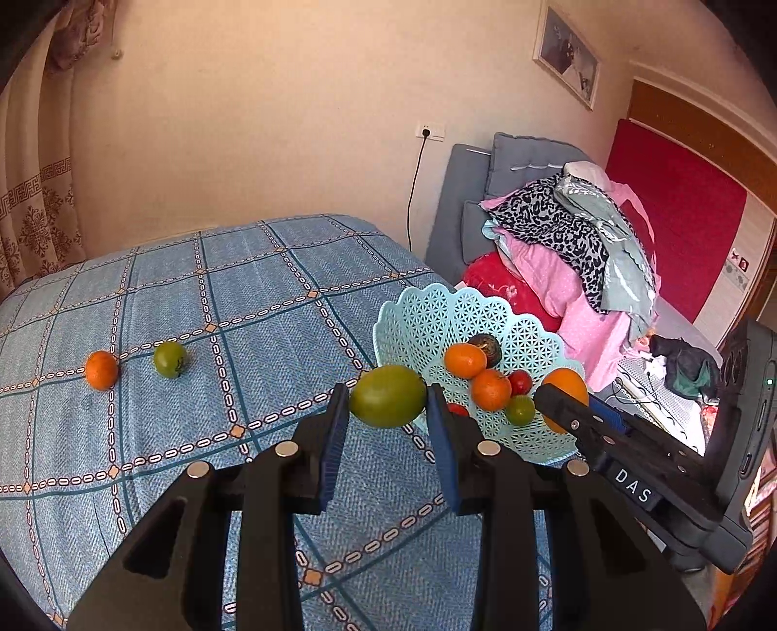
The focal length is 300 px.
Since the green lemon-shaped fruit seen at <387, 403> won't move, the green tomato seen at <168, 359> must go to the right in the image to meet it.
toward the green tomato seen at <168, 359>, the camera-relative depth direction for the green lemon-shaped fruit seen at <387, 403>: farther
